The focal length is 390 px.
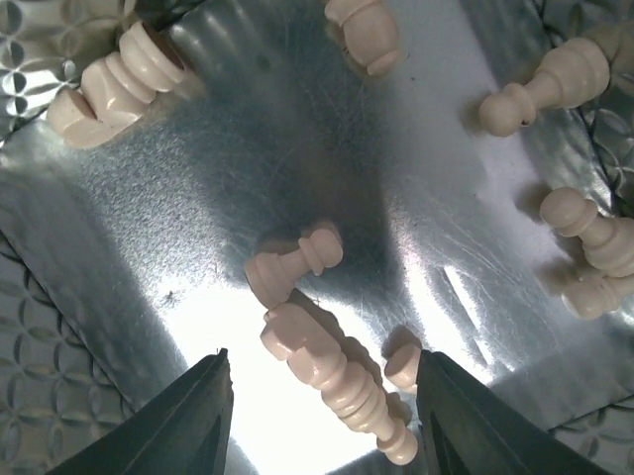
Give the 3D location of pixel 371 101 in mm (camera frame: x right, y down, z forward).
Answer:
(17, -39, 110)

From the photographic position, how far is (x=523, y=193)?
113 mm

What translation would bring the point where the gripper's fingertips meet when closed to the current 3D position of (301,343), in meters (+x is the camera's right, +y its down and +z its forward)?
(-0.006, -0.003, 0.017)

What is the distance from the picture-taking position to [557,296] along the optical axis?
0.392 feet

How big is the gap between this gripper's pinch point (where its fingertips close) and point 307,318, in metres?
0.024

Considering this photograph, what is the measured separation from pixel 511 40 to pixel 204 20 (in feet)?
0.277

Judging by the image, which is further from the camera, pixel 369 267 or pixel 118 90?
pixel 369 267

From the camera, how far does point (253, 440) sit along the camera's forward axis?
0.137 meters

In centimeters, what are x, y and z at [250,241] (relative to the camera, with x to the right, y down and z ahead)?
(-2.0, 0.1, 12.1)

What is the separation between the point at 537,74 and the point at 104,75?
0.357ft

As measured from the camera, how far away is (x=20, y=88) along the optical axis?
97 millimetres

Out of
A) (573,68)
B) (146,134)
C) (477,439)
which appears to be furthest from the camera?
(146,134)

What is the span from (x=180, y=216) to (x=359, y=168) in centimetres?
5.7

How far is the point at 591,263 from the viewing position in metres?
0.107

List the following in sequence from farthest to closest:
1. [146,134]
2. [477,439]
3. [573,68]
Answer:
1. [146,134]
2. [573,68]
3. [477,439]

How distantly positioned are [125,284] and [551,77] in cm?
13.5

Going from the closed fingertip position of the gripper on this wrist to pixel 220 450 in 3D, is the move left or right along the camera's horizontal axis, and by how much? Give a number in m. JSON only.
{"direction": "left", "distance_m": 0.023}

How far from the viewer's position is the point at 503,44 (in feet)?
0.342

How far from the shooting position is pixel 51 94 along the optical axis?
105 millimetres

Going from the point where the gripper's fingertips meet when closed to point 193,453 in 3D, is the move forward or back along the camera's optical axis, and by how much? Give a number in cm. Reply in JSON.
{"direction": "back", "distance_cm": 2.2}

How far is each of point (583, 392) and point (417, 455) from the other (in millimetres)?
59

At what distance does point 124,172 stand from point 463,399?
109mm

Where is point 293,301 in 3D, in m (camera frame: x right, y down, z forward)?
(-0.006, 0.020, 0.124)

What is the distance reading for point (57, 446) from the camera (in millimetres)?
105

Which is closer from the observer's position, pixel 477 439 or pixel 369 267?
pixel 477 439

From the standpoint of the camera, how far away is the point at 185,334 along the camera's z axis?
0.129m

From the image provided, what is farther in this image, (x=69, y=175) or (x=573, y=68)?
(x=69, y=175)
